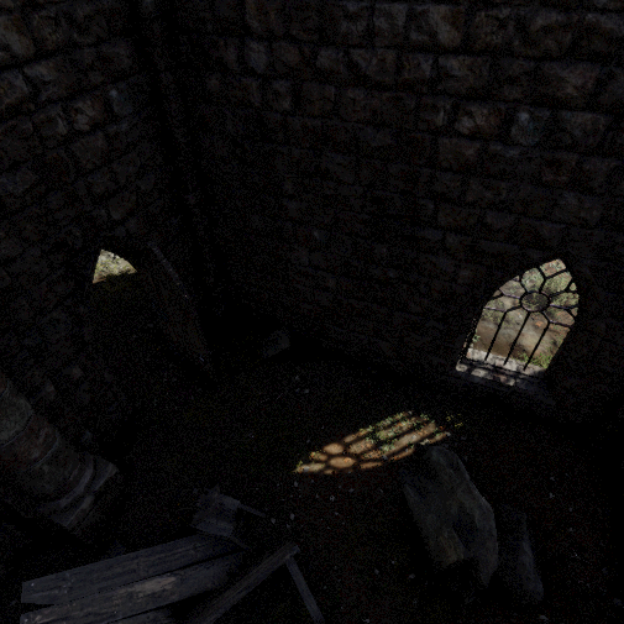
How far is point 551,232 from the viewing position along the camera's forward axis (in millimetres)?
5460

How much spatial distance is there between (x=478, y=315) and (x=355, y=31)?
16.5ft

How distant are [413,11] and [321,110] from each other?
1667mm

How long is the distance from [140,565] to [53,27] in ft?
23.4

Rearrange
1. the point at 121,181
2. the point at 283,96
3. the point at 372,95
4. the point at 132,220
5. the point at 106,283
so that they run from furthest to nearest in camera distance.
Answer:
the point at 106,283 > the point at 132,220 > the point at 121,181 > the point at 283,96 > the point at 372,95

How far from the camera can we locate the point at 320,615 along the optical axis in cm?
581

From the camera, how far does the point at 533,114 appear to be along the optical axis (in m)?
4.64

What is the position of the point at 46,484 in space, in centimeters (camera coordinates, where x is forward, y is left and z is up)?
(574, 370, -239)

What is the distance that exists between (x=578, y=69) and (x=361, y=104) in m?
2.55

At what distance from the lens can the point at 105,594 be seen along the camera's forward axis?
18.4 feet

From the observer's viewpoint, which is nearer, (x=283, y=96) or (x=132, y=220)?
(x=283, y=96)

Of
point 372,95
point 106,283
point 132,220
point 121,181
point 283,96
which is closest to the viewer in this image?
point 372,95

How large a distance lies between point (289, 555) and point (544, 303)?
865cm

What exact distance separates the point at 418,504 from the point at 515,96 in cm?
615

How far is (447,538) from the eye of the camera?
229 inches

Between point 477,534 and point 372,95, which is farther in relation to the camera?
point 477,534

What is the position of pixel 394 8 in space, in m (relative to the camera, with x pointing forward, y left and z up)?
(4.47, -0.98, 3.61)

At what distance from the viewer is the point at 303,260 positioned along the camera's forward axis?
768cm

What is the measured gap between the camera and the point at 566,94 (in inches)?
173

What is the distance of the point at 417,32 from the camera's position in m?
4.54

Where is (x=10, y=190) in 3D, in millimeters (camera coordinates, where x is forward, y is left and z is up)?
(4701, 3569, 1456)

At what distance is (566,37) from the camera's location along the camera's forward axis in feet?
13.4
